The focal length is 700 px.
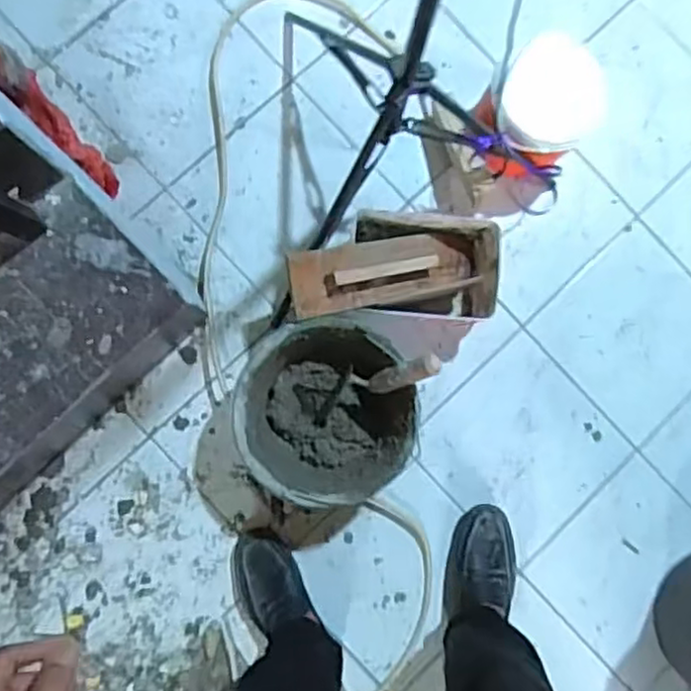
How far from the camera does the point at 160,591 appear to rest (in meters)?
1.188

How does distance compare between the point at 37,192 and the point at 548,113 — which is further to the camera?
the point at 548,113

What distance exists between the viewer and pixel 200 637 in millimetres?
1194

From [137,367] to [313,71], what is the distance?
60.6 centimetres

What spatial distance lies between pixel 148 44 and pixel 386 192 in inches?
19.55

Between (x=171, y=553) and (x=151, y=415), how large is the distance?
0.232m

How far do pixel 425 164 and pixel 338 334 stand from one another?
0.397 m

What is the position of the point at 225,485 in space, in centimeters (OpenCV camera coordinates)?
(-20.4, 23.8, 121.2)

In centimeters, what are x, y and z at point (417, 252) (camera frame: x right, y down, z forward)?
(11.5, -14.8, 111.1)

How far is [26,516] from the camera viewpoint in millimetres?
1186

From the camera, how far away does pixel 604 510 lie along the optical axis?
1234 millimetres

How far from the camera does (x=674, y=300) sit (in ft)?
4.104

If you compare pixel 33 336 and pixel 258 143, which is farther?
pixel 258 143

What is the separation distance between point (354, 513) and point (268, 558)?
0.544ft

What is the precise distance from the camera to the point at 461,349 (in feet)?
4.041

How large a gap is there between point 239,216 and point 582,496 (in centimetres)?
78.3

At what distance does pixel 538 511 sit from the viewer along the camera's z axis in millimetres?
1229

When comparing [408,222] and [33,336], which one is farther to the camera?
[408,222]

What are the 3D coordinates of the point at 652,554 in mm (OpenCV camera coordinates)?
(542, 368, 1231)

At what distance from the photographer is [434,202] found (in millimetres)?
1241

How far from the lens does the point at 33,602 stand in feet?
3.853
